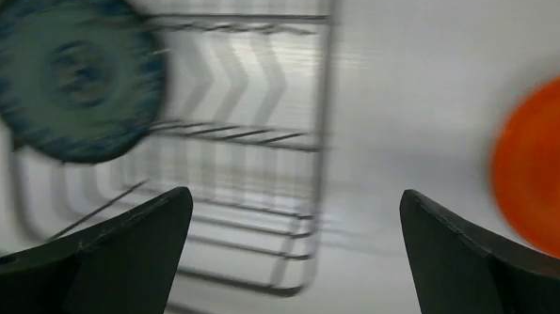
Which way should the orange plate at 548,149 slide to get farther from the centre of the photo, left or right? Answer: right
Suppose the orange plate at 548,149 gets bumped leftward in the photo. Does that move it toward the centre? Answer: yes
